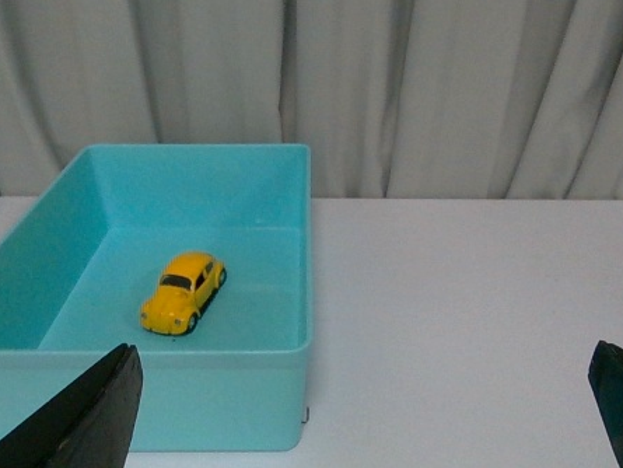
(1) Find the yellow beetle toy. Give the pixel, then the depth in cm.
Solution: x=184, y=290, 46 centimetres
(2) Is a can in the frame?
Solution: No
(3) Is the surface at x=354, y=296 less than 35 centimetres out from the lens?
Solution: No
(4) Looking at this photo, what's the depth of the surface at x=28, y=421? (in cm) Round it.
Solution: 8
